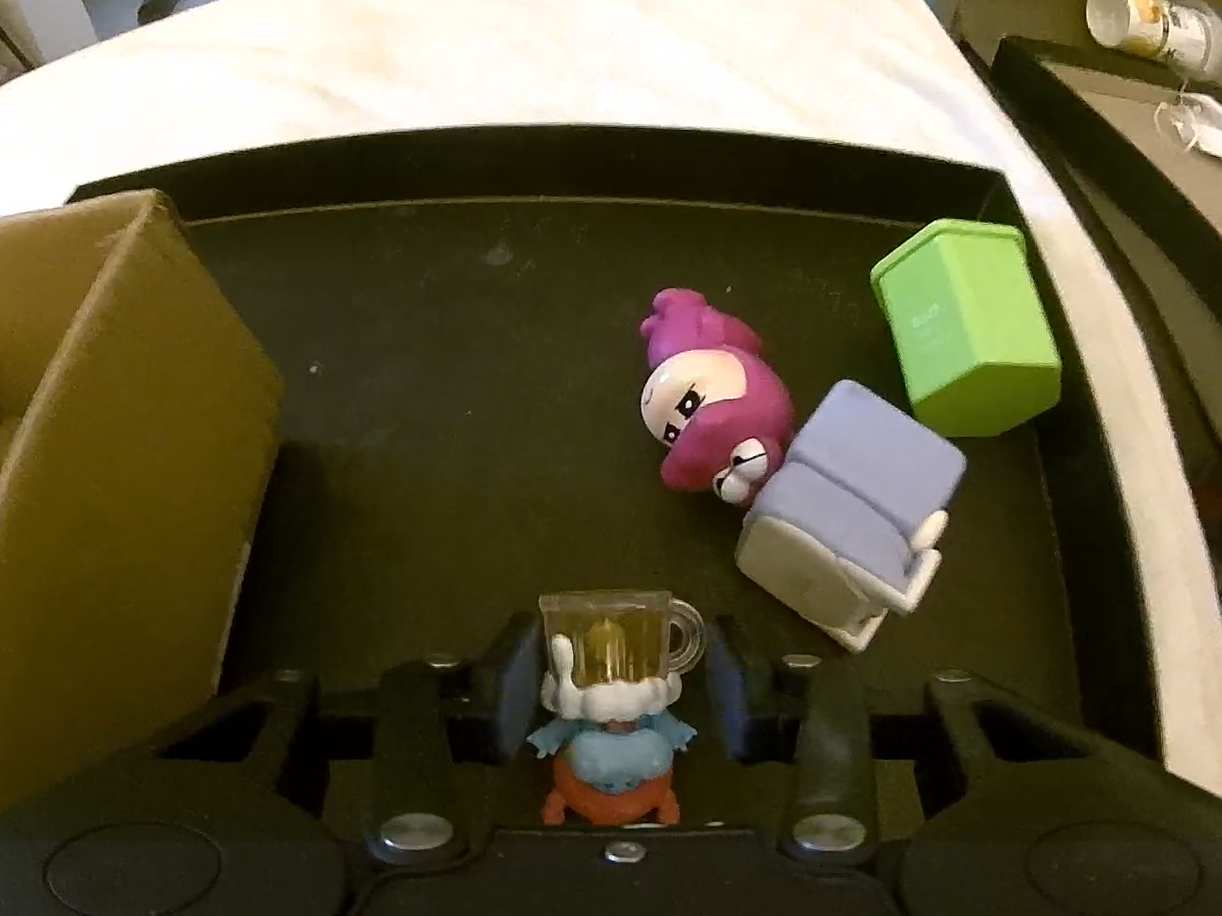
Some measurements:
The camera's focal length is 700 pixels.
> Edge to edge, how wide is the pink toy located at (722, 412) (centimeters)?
3.9 centimeters
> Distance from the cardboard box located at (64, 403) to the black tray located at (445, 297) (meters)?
0.146 meters
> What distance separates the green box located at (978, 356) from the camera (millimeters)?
168 millimeters
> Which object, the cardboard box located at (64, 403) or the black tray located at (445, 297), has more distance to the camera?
the black tray
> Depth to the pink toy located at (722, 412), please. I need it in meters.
0.169 meters
